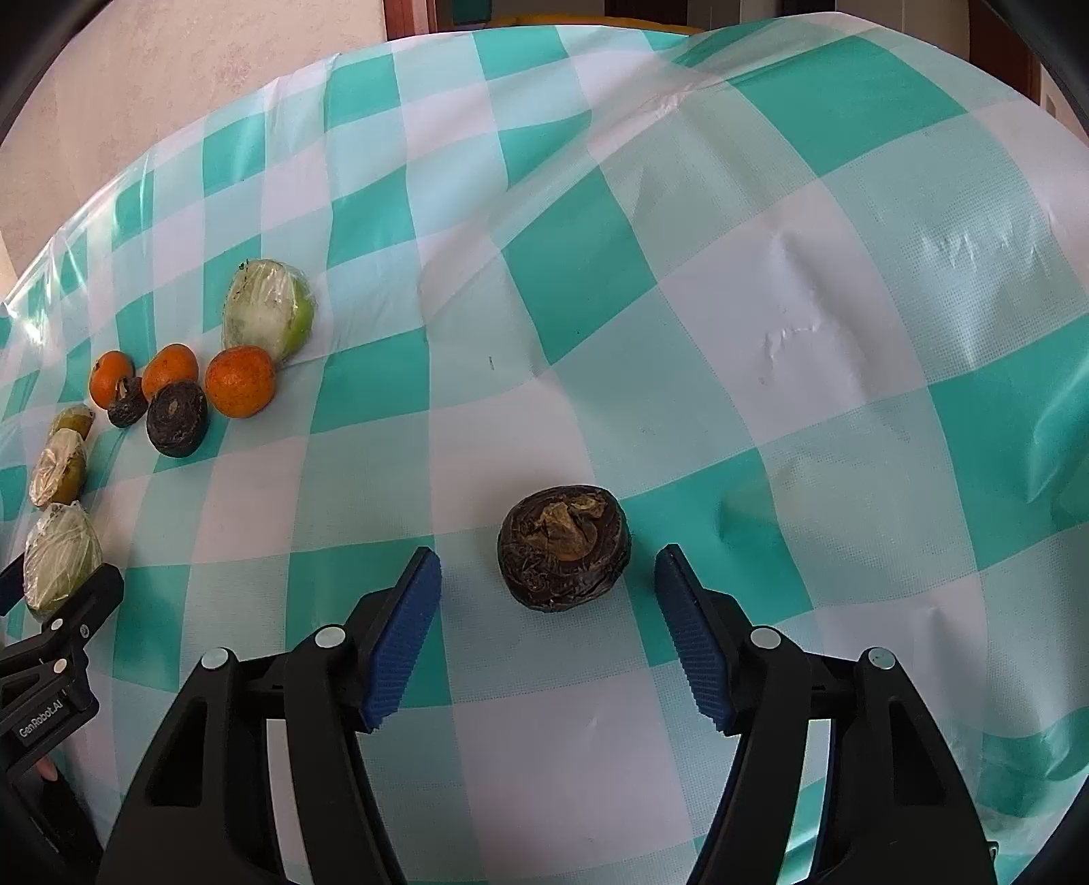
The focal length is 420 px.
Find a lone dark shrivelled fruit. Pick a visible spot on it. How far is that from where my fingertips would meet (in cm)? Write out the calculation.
Where the fingertips would meet: pixel (551, 567), depth ≈ 12.9 cm
Lone dark shrivelled fruit: pixel (563, 546), depth ≈ 11.0 cm
Ahead = object depth - fingertip depth = 11.0 - 12.9 = -1.9 cm
Right of the fingertips ≈ 0.3 cm
Down from the fingertips ≈ -1.1 cm
Straight-line distance = √(ahead² + right² + down²) = √((-1.9)² + 0.3² + (-1.1)²) = 2.2 cm
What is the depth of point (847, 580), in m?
0.09
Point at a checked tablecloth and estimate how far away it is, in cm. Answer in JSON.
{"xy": [593, 273], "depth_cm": 13.2}
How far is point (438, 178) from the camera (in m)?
0.20
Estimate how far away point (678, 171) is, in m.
0.10
